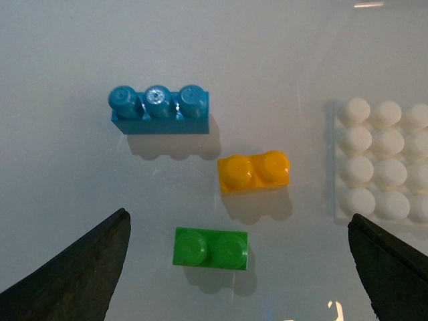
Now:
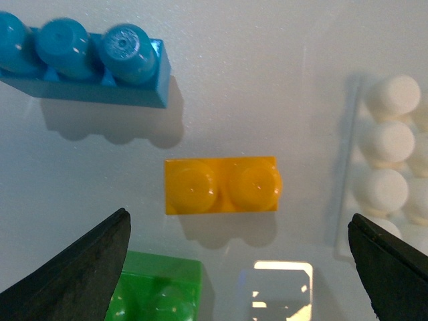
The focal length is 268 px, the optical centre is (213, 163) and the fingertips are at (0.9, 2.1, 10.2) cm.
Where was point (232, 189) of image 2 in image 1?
[260, 169]
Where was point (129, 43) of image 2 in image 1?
[194, 94]
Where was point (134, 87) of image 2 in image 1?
[194, 119]
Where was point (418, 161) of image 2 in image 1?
[378, 150]
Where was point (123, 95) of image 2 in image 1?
[185, 127]
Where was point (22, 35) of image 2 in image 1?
[134, 96]
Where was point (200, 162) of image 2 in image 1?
[240, 156]
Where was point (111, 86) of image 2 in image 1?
[181, 120]
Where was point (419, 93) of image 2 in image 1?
[369, 107]
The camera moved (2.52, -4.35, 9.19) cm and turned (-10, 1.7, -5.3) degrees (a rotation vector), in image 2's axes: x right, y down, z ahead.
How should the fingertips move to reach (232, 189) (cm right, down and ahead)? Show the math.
Match in image 1: (260, 169)
Lens distortion: small
Without the rotation = (260, 169) rotated by (10, -1.7, 5.3) degrees = (254, 126)
Shift in y = 126 - 189 = -63 px
Pixels from centre = 126 - 163 = -37 px
Depth = (focal length * move down - pixels from centre * move ahead) / shift = (268 * (-4.35) - (-37) * 9.19) / (-63) = (-1165.8 - (-340.03)) / (-63) = -825.77 / (-63) = 13.1 cm
Right of the camera = (x - centre x) * depth / focal length = (232 - 213) * 13.1 / 268 = 0.9 cm
Down from the camera = (y - centre y) * depth / focal length = (189 - 163) * 13.1 / 268 = 1.3 cm
Offset = (right, down, depth) - fingertips = (0.9, 1.3, 13.1) - (0.9, 2.1, 10.2) = (0.0, -0.8, 2.9) cm
Between the fingers? no
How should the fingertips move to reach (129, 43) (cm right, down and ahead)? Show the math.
Match in image 1: (194, 94)
Lens distortion: small
Without the rotation = (194, 94) rotated by (10, -1.7, 5.3) degrees = (194, 39)
Shift in x = 194 - 129 = 65 px
Pixels from centre = 194 - 213 = -19 px
Depth = (focal length * move right - pixels from centre * move ahead) / shift = (268 * 2.52 - (-19) * 9.19) / 65 = (675.36 - (-174.61)) / 65 = 849.97 / 65 = 13.1 cm
Right of the camera: about -4.2 cm
Down from the camera: about -6.0 cm
Offset = (right, down, depth) - fingertips = (-4.2, -6.0, 13.1) - (0.9, 2.1, 10.2) = (-5.1, -8.1, 2.9) cm
Between the fingers? no
